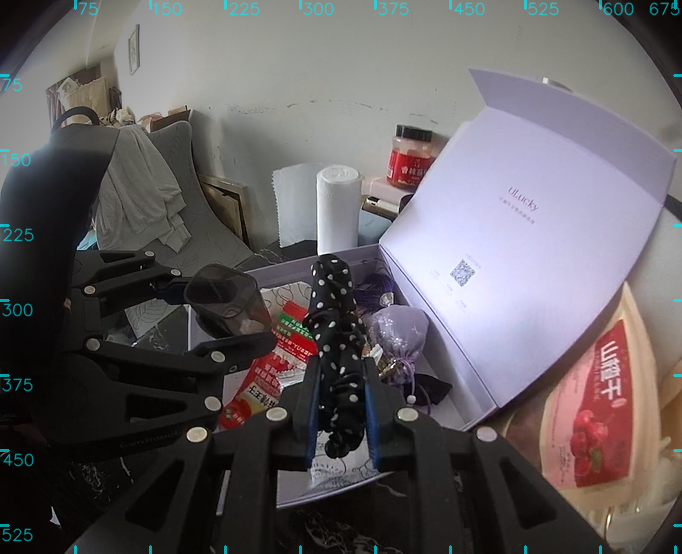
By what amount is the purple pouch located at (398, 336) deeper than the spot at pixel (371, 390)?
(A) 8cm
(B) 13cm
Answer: B
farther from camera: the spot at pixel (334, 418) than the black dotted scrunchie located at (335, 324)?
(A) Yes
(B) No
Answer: B
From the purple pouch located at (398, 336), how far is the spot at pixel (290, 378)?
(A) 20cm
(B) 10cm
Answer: B
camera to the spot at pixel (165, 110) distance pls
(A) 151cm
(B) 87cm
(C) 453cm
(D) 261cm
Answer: B
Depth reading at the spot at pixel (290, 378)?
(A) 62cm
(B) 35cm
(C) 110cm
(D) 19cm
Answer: D
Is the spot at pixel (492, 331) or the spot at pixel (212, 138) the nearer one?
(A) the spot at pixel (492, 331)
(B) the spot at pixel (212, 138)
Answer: A
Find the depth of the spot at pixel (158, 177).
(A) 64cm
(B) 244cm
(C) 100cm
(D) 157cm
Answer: A
